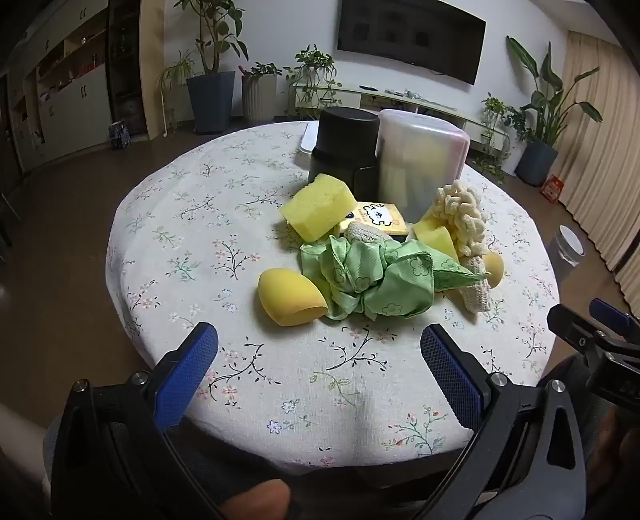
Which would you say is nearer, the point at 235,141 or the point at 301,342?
the point at 301,342

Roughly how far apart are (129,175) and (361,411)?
6.228ft

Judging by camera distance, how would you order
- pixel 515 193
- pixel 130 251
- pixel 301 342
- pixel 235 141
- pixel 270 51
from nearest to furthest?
pixel 301 342 → pixel 130 251 → pixel 235 141 → pixel 270 51 → pixel 515 193

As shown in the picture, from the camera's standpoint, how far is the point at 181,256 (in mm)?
219

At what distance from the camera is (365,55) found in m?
1.56

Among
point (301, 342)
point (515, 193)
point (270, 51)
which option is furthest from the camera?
point (515, 193)

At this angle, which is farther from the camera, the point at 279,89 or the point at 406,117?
the point at 279,89

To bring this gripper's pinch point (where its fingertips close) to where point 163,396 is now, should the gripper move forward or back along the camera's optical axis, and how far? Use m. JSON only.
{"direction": "back", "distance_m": 0.073}

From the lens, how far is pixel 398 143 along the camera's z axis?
23.4 centimetres

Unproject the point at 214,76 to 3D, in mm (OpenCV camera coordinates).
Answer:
(-775, -1343, 1368)

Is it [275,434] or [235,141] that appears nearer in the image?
[275,434]

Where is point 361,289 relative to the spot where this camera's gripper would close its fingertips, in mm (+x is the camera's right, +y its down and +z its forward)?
(30, -11, 39)

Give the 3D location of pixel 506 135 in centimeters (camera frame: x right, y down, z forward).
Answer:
(178.1, -113.2, 161.7)

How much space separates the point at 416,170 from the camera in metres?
0.25

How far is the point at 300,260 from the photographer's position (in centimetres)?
23.1

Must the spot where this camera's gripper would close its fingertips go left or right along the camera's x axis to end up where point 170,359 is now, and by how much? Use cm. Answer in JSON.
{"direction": "left", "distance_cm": 5.6}

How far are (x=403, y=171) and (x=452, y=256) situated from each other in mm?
122

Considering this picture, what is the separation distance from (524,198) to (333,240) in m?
2.33

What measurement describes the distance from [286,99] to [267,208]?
1.97 m

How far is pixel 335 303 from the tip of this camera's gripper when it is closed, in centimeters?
5.1

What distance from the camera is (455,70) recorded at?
1503mm

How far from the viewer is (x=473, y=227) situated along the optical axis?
0.540ft

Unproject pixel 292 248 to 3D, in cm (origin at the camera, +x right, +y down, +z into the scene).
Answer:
(-2.5, -0.7, 24.1)

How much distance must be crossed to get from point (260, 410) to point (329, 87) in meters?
1.96

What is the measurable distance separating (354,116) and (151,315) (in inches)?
10.78

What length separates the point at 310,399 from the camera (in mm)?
141

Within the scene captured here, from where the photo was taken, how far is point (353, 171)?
0.26 metres
